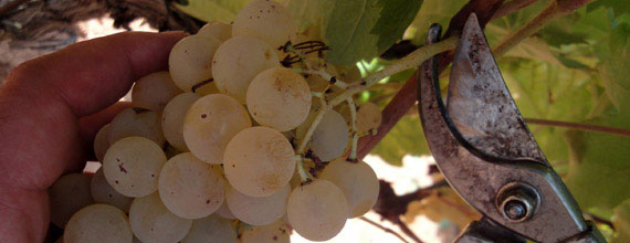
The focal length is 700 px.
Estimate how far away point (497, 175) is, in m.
0.21
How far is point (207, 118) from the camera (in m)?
0.19
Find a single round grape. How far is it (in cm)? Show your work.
Pixel: (213, 126)
Edges: (192, 152), (233, 98)
Size in the image = √((233 - 192)² + (152 - 98)²) = 68 px
Real size ≈ 1.9 cm
Distance = focal length × real size / size in the image = 700 × 1.9 / 68 = 19.6 cm
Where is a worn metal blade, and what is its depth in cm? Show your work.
Pixel: (486, 102)
Edges: (464, 25), (511, 158)
Size in the image = √((511 - 464)² + (158 - 25)²) = 141 px
Real size ≈ 4.1 cm
Distance = focal length × real size / size in the image = 700 × 4.1 / 141 = 20.4 cm
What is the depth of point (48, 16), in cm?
27.9
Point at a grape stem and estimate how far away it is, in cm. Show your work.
Pixel: (376, 78)
Edges: (297, 147), (455, 35)
Size in the image = √((455 - 297)² + (147 - 35)²) = 194 px
Real size ≈ 5.6 cm
Distance = focal length × real size / size in the image = 700 × 5.6 / 194 = 20.2 cm
